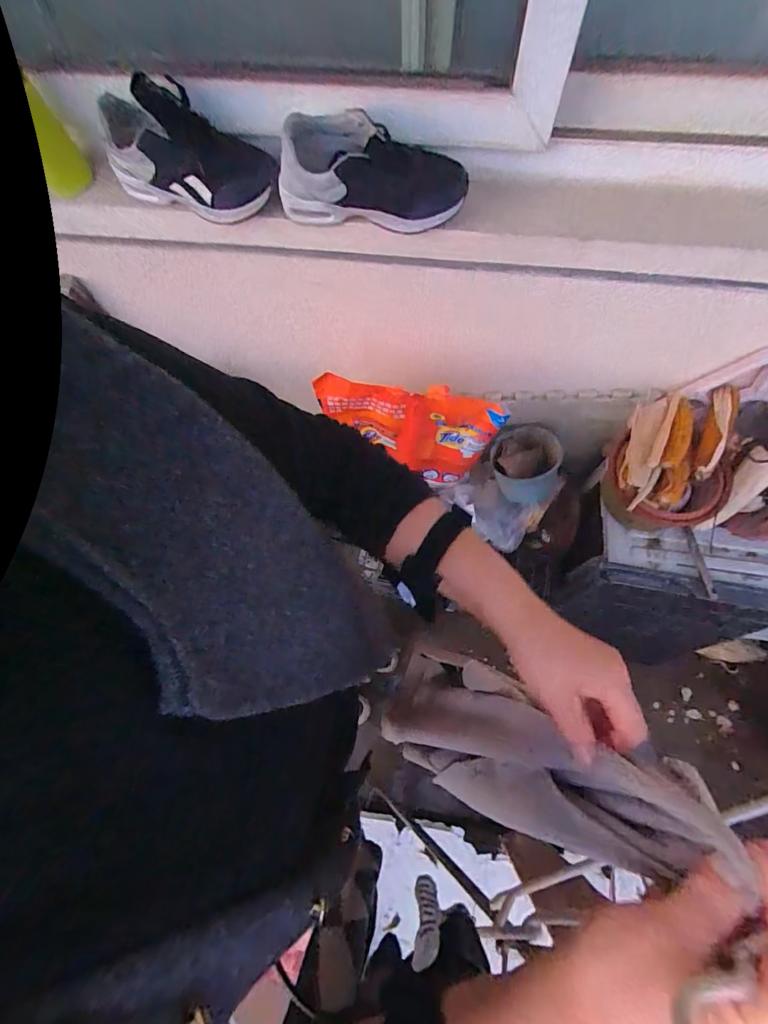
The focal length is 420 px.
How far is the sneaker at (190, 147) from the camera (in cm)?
56.5
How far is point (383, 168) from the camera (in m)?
0.500
